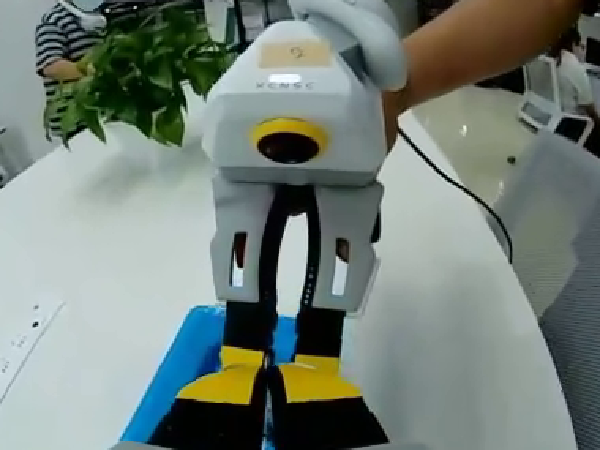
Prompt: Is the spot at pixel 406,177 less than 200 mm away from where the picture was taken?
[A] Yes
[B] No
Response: [B]

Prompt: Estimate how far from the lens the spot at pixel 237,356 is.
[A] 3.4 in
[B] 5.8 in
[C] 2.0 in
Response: [B]

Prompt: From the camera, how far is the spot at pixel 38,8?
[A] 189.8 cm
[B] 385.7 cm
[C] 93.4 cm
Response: [A]

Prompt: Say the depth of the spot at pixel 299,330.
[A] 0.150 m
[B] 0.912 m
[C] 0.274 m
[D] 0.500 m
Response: [A]

